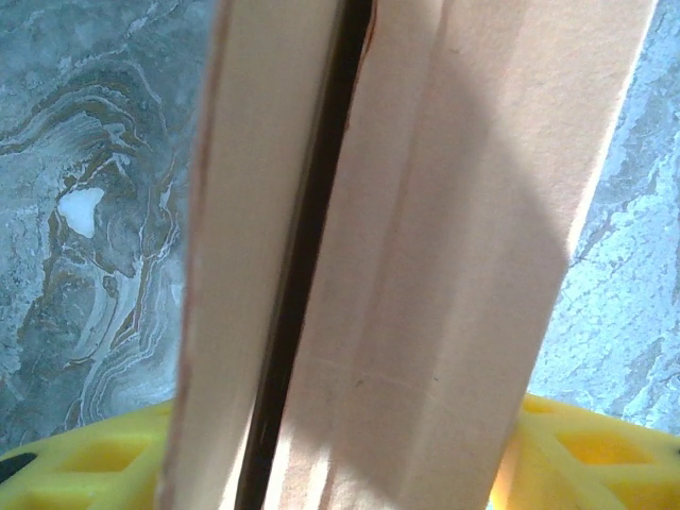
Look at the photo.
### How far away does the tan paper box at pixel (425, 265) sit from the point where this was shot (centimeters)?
I'd say 6.0 cm.

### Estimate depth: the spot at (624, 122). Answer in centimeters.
The spot at (624, 122) sits about 15.2 cm away.

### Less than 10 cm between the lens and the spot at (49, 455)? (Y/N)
Y

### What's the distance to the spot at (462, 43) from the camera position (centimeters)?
The depth is 5.5 cm.

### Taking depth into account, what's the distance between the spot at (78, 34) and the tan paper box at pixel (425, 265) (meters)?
roughly 0.176 m

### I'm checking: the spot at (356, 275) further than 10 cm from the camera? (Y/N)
N

